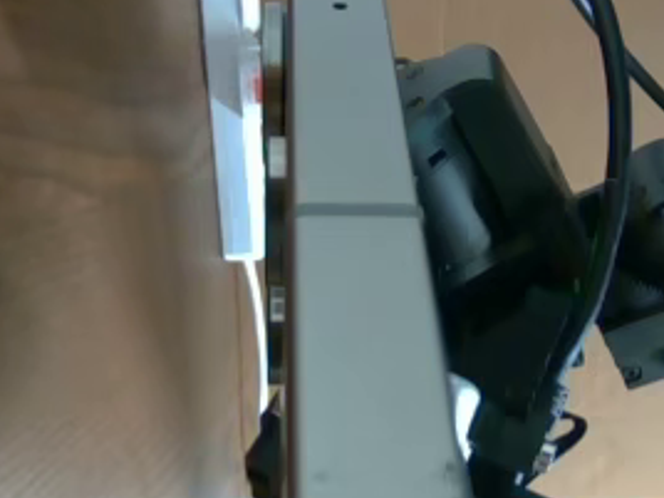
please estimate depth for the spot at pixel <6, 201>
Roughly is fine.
It's 30 cm away.
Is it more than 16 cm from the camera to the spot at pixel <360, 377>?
No.
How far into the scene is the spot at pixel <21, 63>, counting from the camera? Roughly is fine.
The spot at pixel <21, 63> sits about 32 cm away.
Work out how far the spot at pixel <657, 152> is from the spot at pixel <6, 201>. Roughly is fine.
Roughly 24 cm.
